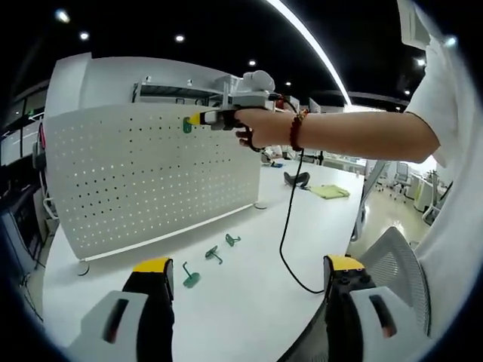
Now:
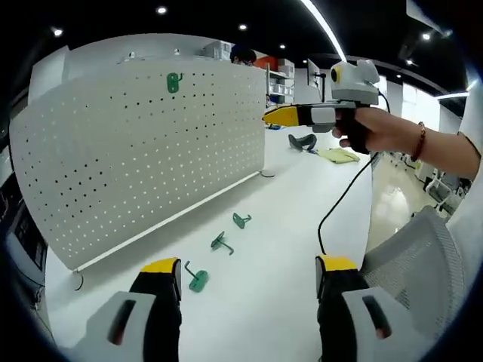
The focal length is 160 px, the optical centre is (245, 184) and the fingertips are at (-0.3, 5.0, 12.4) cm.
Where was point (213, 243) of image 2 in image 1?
[207, 254]
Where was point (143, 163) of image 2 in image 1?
[150, 186]
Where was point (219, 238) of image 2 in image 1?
[212, 251]
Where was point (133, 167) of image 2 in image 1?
[142, 188]
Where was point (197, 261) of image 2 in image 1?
[192, 266]
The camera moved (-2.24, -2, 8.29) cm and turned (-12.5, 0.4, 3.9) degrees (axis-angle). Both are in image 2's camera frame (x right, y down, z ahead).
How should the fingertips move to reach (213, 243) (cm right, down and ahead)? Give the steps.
Same point in image 1: (207, 254)
Lens distortion: too large to triangulate
Depth ≈ 29.3 cm
Right of the camera ≈ -6.4 cm
Down from the camera ≈ 11.6 cm
From the fingertips = (right, down, depth) - fingertips = (-6.4, 11.6, 29.3) - (-0.3, 5.0, 12.4) = (-6.1, 6.6, 16.9) cm
Between the fingers? no
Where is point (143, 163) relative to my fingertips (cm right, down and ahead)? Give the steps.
Same point in image 1: (150, 186)
Lens distortion: too large to triangulate
Depth ≈ 27.2 cm
Right of the camera ≈ -20.5 cm
Down from the camera ≈ -4.3 cm
From the fingertips = (right, down, depth) - fingertips = (-20.5, -4.3, 27.2) - (-0.3, 5.0, 12.4) = (-20.2, -9.3, 14.8) cm
Between the fingers? no
